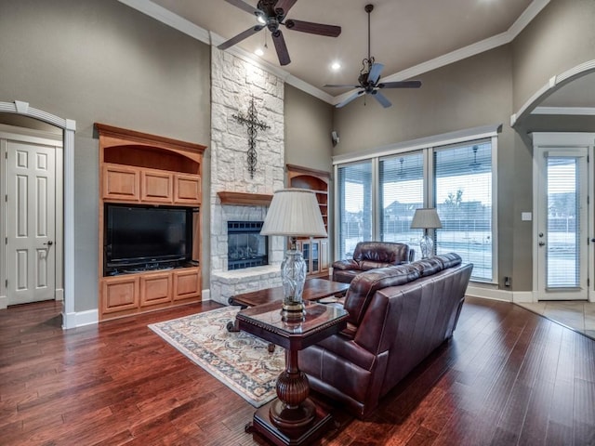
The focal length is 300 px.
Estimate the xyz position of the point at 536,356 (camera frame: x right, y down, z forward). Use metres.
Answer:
(2.27, 1.27, 2.85)

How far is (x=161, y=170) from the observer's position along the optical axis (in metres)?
4.41

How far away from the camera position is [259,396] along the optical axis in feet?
7.16

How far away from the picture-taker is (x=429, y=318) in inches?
94.1

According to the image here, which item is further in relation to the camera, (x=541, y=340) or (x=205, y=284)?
(x=205, y=284)

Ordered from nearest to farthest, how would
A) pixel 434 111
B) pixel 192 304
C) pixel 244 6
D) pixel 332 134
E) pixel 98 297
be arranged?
1. pixel 244 6
2. pixel 98 297
3. pixel 192 304
4. pixel 434 111
5. pixel 332 134

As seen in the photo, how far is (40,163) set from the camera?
15.9 ft

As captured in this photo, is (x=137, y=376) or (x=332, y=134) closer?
(x=137, y=376)

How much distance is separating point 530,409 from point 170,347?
3.03 meters

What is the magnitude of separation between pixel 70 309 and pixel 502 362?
466 centimetres

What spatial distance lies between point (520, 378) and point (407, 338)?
1.15 meters

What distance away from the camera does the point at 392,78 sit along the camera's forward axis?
6.27 metres

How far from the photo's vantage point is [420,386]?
2.31m

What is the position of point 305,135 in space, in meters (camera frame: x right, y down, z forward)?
(0.18, -1.99, 6.80)

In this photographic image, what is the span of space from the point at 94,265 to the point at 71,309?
0.56m

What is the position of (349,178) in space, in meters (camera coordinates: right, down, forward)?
(1.25, -1.07, 7.26)

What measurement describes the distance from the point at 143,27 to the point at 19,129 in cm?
253

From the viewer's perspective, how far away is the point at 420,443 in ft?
5.63

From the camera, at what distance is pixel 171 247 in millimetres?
4719

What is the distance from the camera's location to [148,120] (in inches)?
168

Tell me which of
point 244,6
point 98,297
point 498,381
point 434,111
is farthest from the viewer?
point 434,111

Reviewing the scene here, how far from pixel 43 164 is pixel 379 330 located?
579cm
